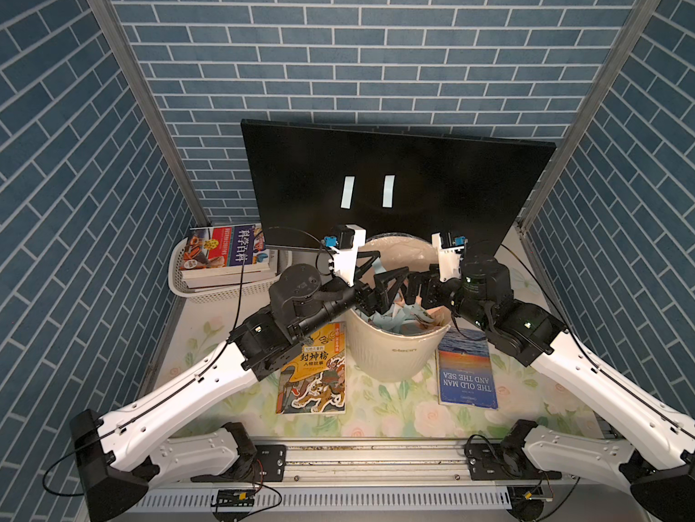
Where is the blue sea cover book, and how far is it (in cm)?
(465, 377), 86.4 cm
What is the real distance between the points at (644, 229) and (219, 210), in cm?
123.5
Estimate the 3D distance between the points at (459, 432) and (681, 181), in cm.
71.3
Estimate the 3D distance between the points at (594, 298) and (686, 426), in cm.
58.8
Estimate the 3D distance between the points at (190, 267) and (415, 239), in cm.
62.9
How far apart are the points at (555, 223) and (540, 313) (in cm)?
72.9
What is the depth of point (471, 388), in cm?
85.1
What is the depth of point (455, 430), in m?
0.799
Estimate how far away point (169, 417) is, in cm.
41.1
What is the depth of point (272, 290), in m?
0.444
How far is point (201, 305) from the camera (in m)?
0.995
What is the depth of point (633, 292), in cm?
79.3
